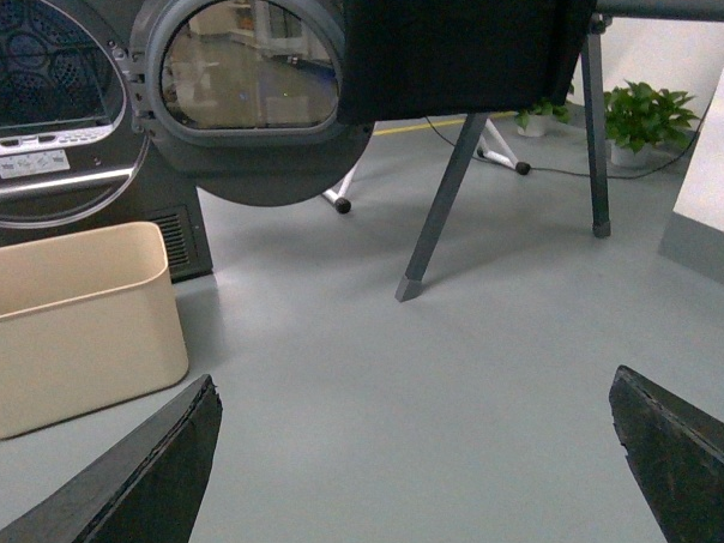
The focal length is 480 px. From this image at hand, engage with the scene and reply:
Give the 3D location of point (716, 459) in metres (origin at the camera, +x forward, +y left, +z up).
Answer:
(0.072, -0.054, -0.029)

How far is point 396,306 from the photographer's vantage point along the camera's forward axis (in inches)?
43.42

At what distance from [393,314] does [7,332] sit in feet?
2.308

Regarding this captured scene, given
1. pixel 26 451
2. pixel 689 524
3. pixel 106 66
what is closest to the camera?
pixel 689 524

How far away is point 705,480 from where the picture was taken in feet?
0.243

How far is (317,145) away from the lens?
0.942 m

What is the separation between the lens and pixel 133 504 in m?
0.069

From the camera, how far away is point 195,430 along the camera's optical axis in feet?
0.285

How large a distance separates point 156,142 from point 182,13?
9.42 inches

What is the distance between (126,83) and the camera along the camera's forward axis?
0.882m

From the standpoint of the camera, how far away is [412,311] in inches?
42.80

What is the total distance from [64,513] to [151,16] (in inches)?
37.48

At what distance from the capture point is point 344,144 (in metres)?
0.952

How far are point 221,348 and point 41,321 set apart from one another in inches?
13.64

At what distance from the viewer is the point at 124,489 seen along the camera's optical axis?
0.222 ft

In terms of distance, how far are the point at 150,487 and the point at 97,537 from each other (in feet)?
0.037

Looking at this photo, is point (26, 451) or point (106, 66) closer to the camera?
point (26, 451)

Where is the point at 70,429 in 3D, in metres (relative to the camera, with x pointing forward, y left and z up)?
(0.798, 0.492, -0.267)

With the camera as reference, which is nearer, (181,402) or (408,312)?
(181,402)

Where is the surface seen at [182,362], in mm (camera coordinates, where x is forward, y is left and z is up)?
(877, 330, -168)

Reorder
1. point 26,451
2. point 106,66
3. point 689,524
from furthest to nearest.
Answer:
point 106,66
point 26,451
point 689,524

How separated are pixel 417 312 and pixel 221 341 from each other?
1.425ft
